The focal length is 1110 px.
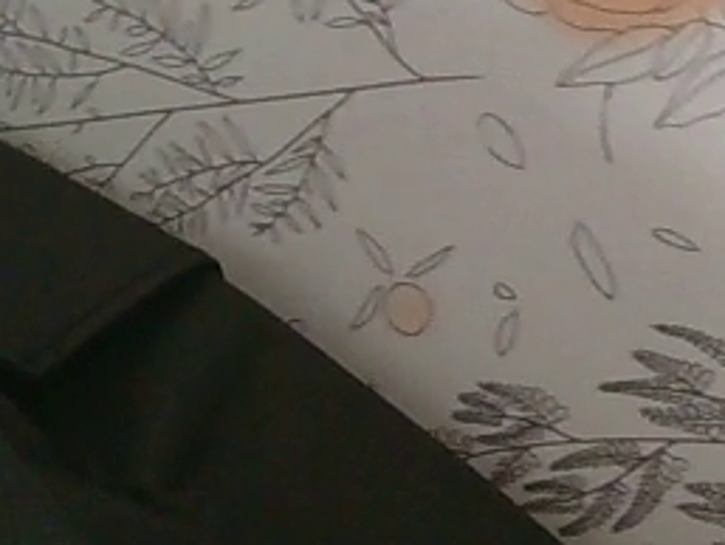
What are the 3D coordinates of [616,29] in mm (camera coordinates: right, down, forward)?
(39, -38, 166)

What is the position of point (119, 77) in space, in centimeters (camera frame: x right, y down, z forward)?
(-4.7, -3.8, 21.8)

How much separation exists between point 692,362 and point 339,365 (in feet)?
0.209

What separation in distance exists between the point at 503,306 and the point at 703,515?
0.150 ft

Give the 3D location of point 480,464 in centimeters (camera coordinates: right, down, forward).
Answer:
(2.0, 3.2, 18.8)

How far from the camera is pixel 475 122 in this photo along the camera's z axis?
0.181m

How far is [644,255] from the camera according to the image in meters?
0.169

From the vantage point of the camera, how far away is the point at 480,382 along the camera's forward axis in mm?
186

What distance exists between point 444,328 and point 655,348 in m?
0.037

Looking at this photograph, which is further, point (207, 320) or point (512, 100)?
point (207, 320)

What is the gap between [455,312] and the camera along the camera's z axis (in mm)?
187

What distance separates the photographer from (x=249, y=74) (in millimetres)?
202

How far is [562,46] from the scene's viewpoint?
0.171 m

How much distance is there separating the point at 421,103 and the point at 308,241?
0.034m

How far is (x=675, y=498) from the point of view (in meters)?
0.172

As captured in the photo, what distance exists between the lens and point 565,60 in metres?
0.171

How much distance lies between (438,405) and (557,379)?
2.3 cm

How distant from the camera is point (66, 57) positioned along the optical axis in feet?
0.735

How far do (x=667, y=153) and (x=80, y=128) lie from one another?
0.390 feet
